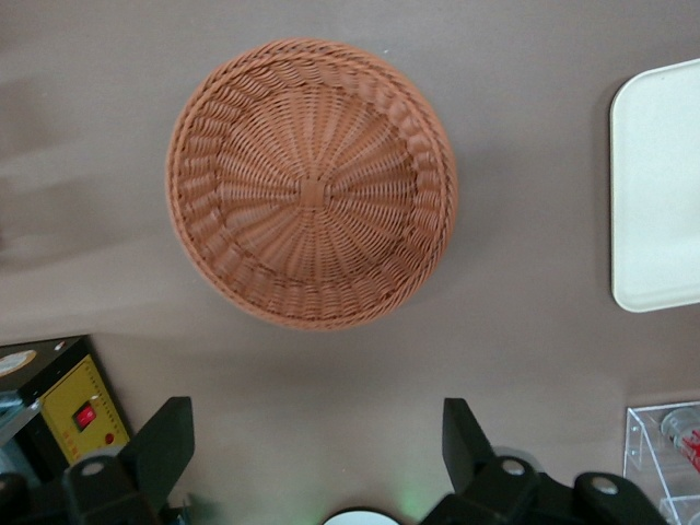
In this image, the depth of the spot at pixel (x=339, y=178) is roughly 45 centimeters.
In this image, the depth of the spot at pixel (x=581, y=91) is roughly 42 centimeters.
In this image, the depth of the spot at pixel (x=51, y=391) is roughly 49 centimeters.
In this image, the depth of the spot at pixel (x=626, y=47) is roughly 40 centimeters.
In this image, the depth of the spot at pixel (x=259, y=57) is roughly 37 centimeters.
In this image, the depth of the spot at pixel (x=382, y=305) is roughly 46 centimeters.
